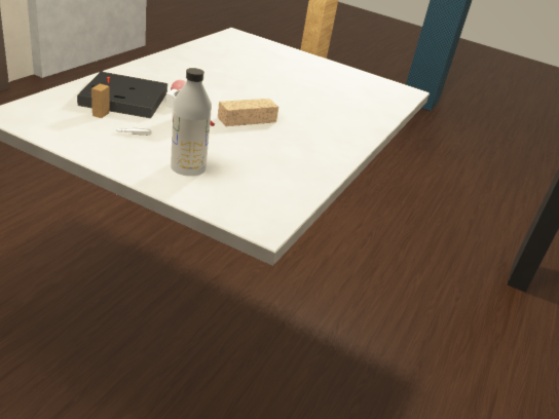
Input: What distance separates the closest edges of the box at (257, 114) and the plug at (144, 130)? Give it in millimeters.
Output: 162
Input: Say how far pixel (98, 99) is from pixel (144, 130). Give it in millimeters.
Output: 115
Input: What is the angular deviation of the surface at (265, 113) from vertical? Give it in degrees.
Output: 1
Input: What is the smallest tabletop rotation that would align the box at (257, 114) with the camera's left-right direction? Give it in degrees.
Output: 28
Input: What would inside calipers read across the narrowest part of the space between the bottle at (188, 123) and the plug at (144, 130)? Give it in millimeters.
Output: 100
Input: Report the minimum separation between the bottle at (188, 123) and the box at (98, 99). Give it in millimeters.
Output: 208
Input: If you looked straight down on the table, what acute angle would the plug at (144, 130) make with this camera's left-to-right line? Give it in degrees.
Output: 9
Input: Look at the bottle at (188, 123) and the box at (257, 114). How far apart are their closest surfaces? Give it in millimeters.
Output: 164
